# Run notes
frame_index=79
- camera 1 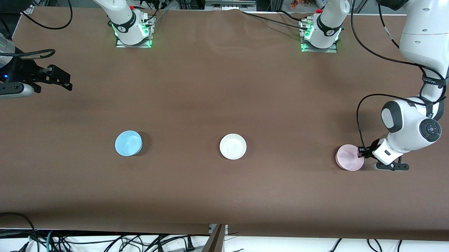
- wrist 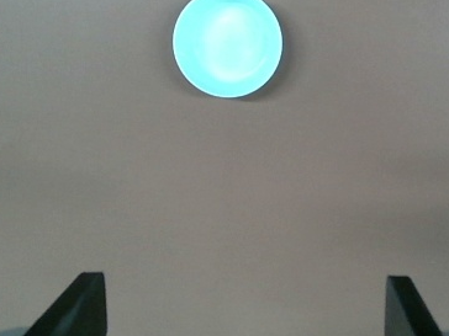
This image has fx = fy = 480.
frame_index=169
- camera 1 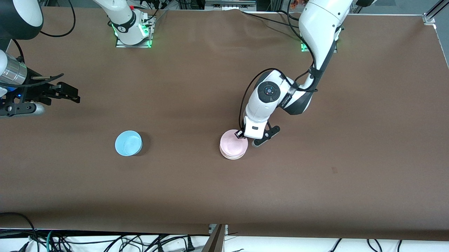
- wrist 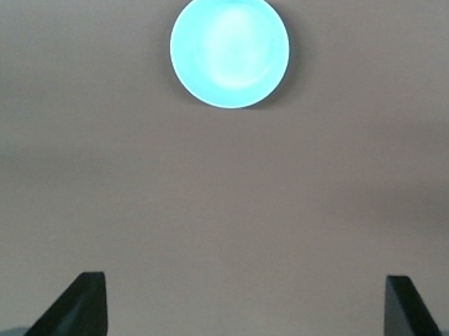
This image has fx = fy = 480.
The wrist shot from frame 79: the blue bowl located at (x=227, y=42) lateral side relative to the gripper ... left
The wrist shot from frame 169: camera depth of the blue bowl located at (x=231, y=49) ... 518 mm
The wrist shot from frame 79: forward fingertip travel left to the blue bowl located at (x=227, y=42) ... 411 mm
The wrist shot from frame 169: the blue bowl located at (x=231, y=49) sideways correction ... left 41 mm
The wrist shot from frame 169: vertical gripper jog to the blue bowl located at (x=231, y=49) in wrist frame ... up 86 mm
